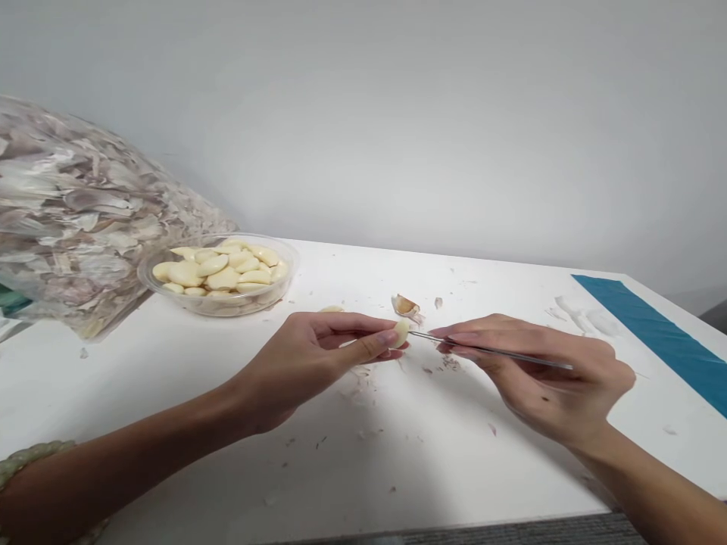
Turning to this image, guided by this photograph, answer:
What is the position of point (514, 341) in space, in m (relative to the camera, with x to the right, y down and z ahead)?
(0.075, 0.046, 0.116)

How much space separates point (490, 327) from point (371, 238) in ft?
1.637

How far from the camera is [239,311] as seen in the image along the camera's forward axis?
249 millimetres

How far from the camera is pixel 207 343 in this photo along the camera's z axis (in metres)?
0.226

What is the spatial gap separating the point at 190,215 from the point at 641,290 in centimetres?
79.5

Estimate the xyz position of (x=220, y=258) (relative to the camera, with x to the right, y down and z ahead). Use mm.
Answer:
(-133, -17, 227)

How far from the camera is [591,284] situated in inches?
17.61

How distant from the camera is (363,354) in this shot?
0.151m

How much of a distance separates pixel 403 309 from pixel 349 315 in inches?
5.37

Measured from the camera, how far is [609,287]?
1.469 feet

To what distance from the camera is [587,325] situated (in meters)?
0.332

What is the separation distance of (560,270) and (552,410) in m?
0.476

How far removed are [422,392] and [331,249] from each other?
29.8 cm

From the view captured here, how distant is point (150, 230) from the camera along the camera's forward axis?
0.235 m

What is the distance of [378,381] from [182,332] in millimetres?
194

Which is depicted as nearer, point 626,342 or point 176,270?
point 176,270

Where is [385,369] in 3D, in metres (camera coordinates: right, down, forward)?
(0.022, 0.124, 0.230)

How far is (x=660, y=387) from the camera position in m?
0.259

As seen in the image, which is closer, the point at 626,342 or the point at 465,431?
the point at 465,431

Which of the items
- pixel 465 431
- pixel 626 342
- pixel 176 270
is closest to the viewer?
pixel 465 431

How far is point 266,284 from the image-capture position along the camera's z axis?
225 millimetres

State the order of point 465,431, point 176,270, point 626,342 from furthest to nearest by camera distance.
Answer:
point 626,342 → point 176,270 → point 465,431
